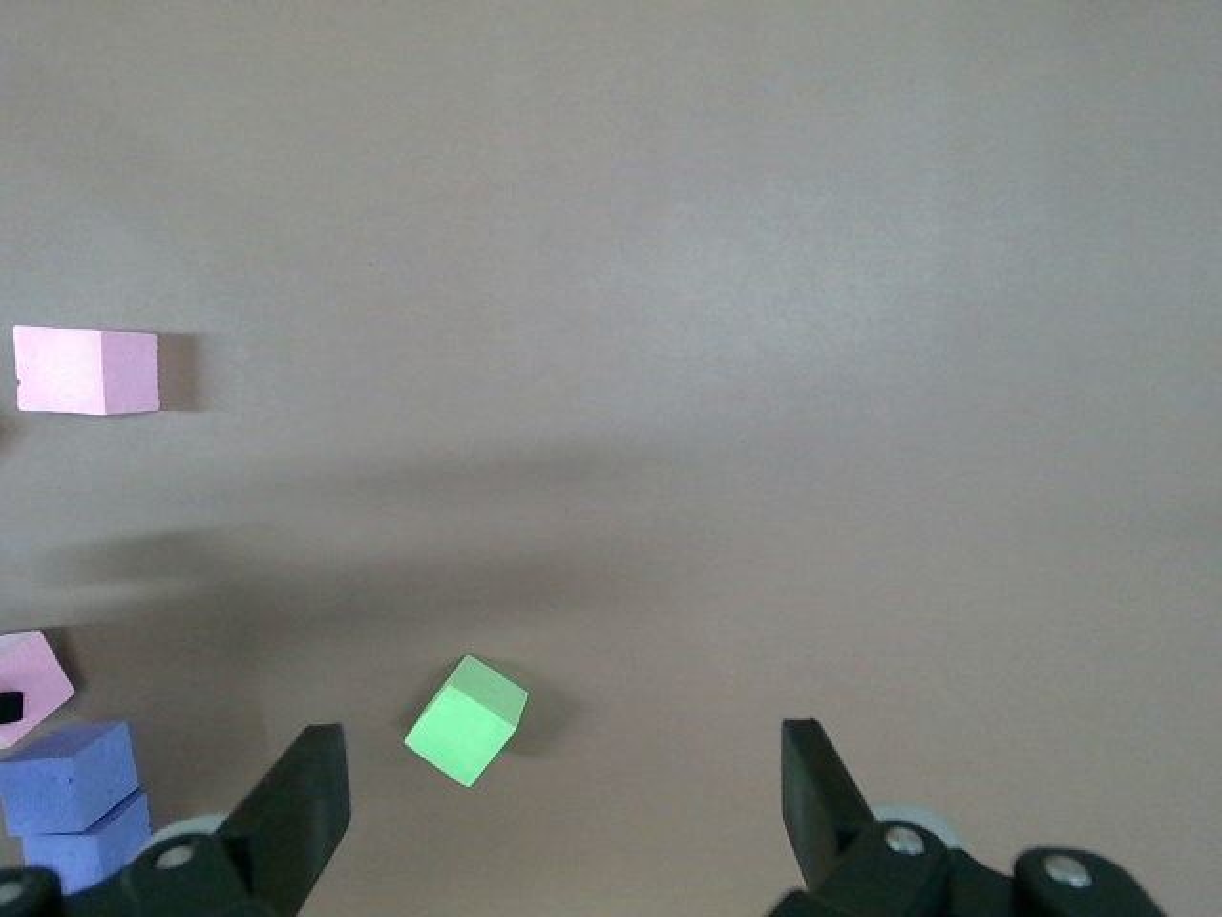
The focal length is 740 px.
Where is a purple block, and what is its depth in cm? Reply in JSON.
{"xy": [73, 774], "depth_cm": 54.2}
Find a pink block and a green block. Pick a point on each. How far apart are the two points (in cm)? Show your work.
Pink block: at (73, 371), depth: about 50.9 cm
Green block: at (472, 715), depth: about 52.8 cm
Gap in the image plane: about 36.8 cm
Depth gap = 52.8 - 50.9 = 1.9 cm
Distance = sqrt(gap in the image plane^2 + depth gap^2) = sqrt(36.8^2 + 1.9^2) = 36.8 cm
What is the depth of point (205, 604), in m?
0.593
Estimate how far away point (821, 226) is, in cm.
53.4
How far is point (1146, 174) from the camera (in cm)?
51.9
